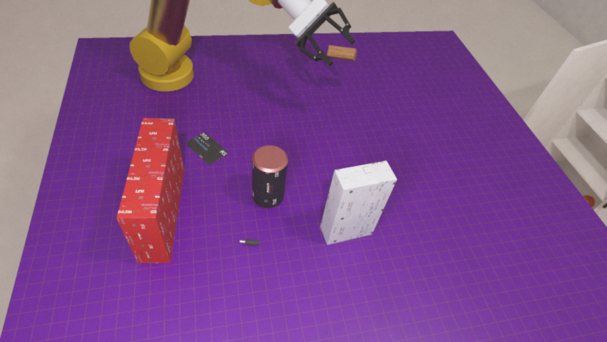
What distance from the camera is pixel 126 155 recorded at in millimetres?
848

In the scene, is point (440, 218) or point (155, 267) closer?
point (155, 267)

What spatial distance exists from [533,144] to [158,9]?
948mm

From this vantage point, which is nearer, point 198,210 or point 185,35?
point 198,210

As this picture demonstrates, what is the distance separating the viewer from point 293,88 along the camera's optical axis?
3.441 ft

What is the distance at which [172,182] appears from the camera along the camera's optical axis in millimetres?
713

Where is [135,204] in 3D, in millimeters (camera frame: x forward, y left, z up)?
(601, 255, -51)

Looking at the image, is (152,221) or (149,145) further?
(149,145)

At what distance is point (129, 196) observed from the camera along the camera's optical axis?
60.9cm

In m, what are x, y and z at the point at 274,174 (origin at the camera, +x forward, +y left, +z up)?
(0.713, 0.052, -0.005)

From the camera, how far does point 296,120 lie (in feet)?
3.19

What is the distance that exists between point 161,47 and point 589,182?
172.7cm

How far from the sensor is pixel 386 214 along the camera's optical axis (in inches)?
32.23

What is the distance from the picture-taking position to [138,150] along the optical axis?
669 millimetres

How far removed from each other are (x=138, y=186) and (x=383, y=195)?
401 mm

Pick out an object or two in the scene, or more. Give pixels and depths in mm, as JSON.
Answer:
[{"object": "can", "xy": [269, 176], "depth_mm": 714}, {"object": "box", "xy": [153, 192], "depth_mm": 619}, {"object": "card", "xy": [206, 148], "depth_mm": 883}, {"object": "block", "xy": [341, 53], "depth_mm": 804}]

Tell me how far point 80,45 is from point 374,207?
2.995ft

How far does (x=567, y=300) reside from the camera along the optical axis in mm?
736
